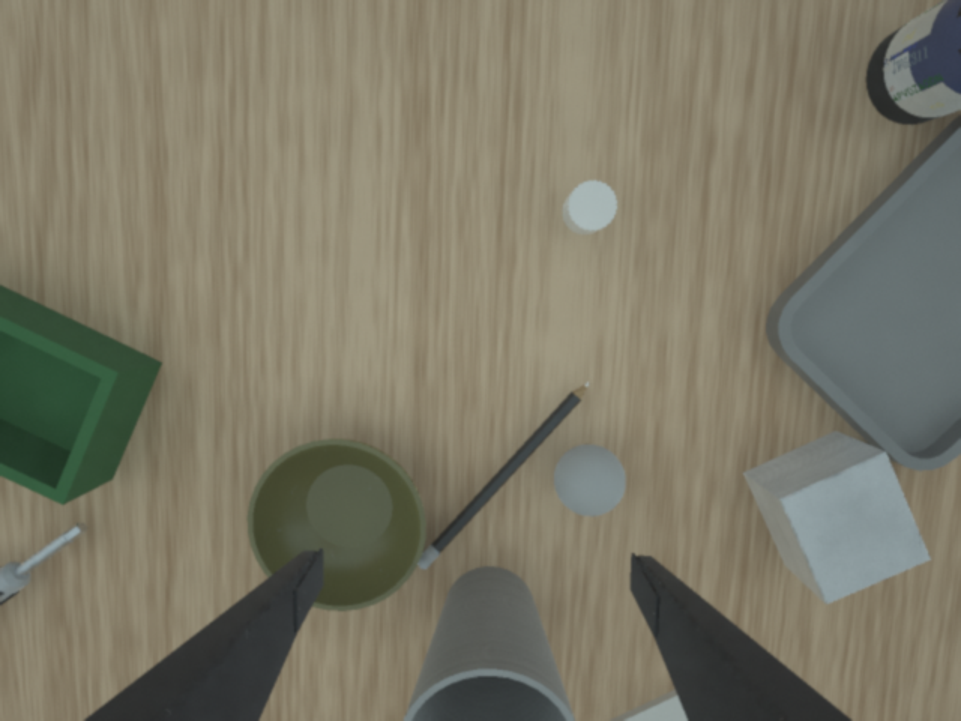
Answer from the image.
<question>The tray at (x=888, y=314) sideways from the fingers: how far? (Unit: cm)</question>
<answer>23.2 centimetres right.</answer>
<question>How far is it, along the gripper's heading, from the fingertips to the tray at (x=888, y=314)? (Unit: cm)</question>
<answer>18.6 centimetres.</answer>
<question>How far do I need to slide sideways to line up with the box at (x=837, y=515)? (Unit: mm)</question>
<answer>186 millimetres right.</answer>
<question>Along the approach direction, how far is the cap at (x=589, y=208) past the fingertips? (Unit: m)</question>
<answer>0.165 metres.</answer>
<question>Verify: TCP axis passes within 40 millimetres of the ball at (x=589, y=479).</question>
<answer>No.</answer>
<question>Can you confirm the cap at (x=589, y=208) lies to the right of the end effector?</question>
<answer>Yes.</answer>
